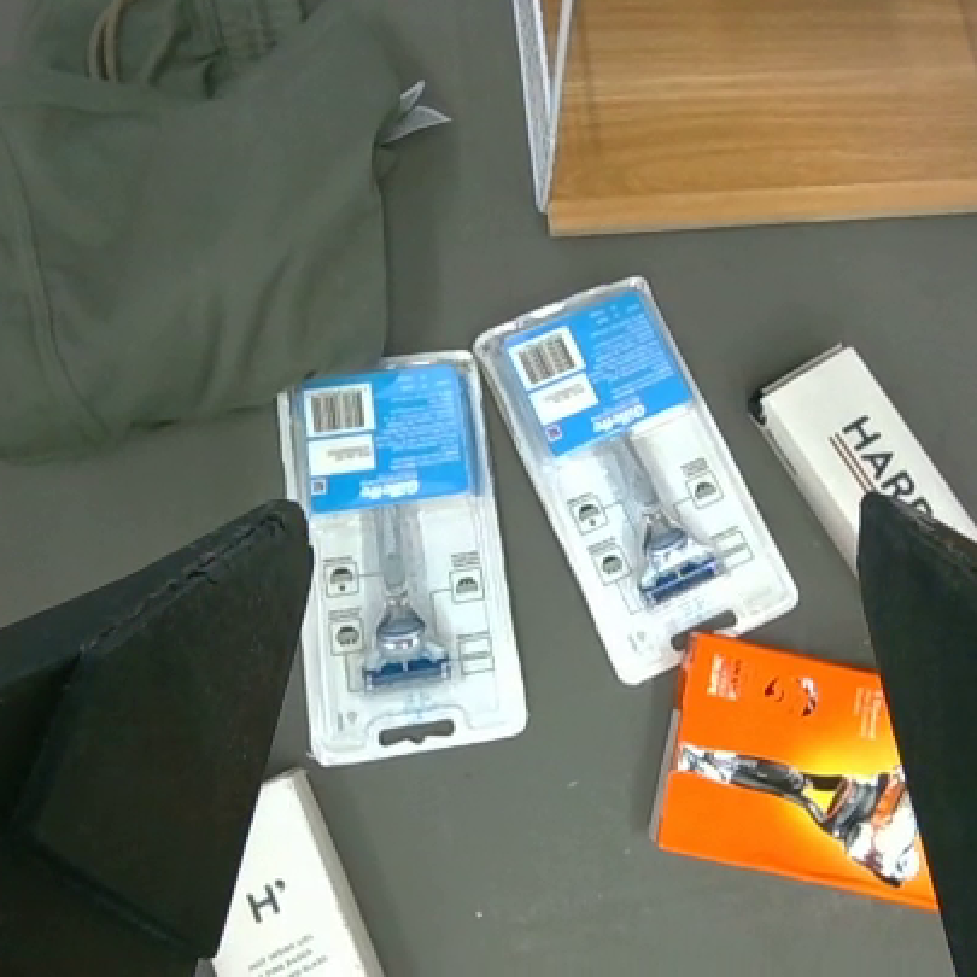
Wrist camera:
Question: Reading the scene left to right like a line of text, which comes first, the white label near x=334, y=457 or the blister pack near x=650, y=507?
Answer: the white label

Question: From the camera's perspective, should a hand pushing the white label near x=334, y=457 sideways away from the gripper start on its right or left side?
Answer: right

